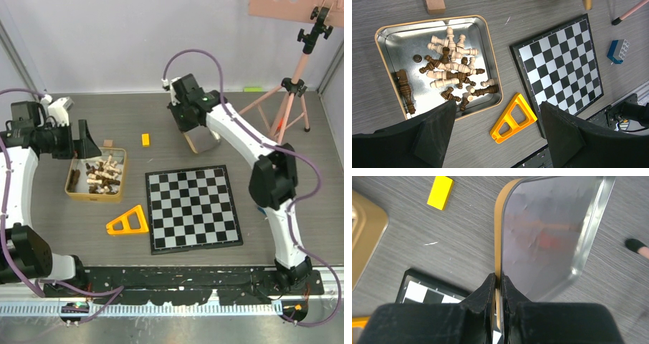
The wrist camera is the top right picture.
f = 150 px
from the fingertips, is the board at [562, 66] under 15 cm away nope
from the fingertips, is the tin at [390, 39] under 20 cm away nope
